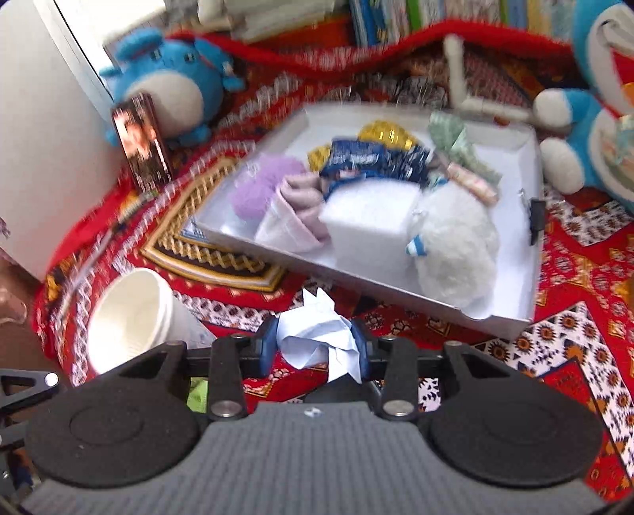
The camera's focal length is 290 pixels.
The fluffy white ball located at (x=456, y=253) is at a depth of 6.4 in.
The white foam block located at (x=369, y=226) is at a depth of 7.6 in.
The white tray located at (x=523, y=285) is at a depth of 6.9 in.
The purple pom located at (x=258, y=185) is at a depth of 10.7 in.
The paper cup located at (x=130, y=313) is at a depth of 7.1 in.
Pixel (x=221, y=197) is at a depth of 11.9 in.
